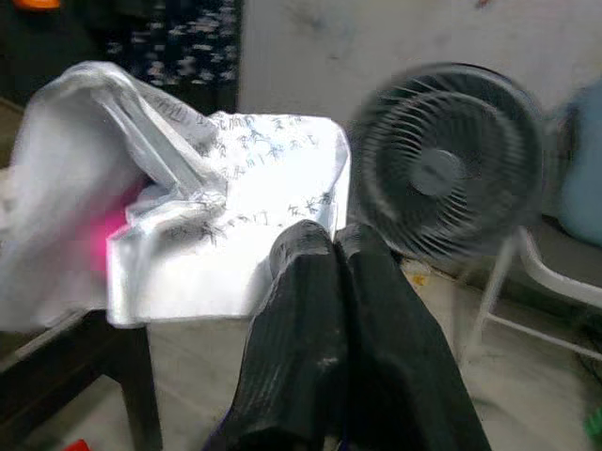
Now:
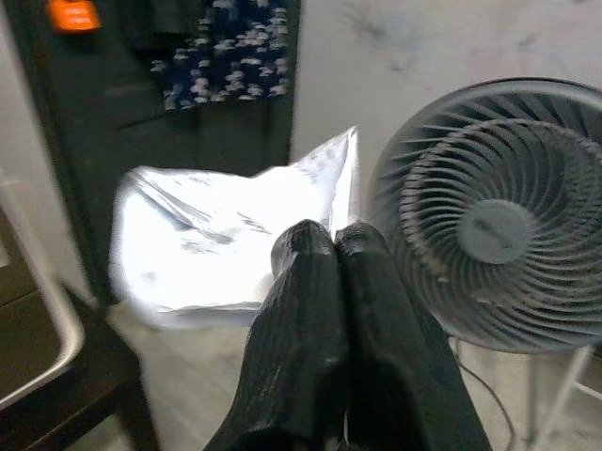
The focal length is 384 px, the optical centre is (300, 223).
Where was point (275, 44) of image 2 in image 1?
[224, 32]
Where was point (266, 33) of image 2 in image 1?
[217, 21]
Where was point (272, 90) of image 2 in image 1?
[222, 76]
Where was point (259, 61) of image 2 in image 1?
[210, 47]
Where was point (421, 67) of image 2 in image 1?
[356, 58]
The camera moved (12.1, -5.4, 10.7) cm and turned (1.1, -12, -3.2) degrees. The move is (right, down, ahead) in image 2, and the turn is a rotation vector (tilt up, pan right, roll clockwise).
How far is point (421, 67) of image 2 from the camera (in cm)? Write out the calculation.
Match in image 1: (356, 58)
Lens distortion: small
Corrected for the turn = (356, 58) rotated by (-1.1, 12, 3.2) degrees = (451, 63)
Disparity in x = 451 - 421 = 30 px
Pixels from centre = 451 - 300 = 151 px
Depth = (focal length · move right - pixels from centre · move ahead) / disparity = (384 · 12.1 - 151 · 10.7) / 30 = (4646.4 - 1615.7) / 30 = 3030.7 / 30 = 101.0 cm
